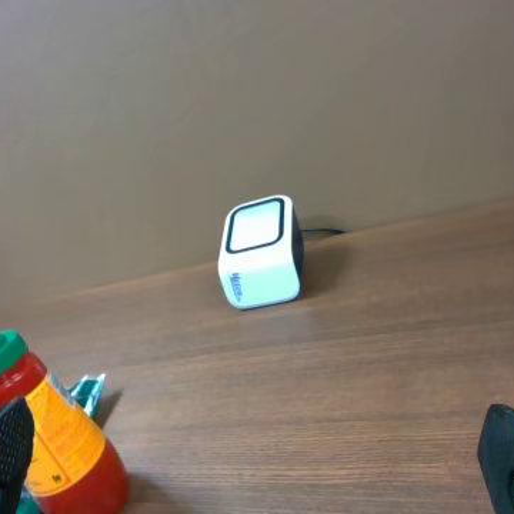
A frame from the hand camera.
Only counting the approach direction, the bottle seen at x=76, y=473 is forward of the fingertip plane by 5.8 in.
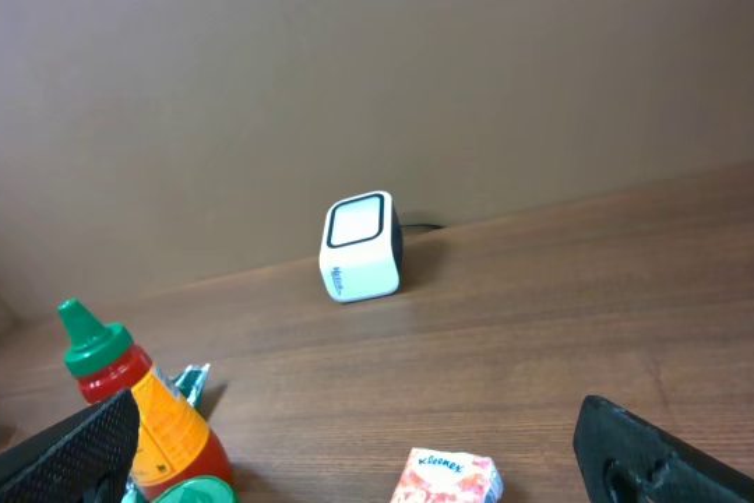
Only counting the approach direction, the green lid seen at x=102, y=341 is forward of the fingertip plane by 6.4 in.
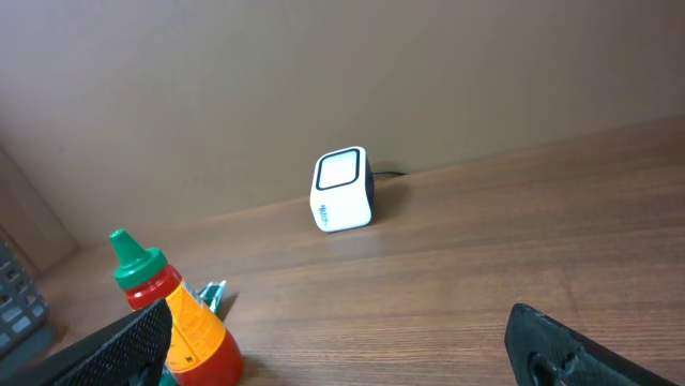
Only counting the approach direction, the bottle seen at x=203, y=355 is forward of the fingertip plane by 5.8 in.
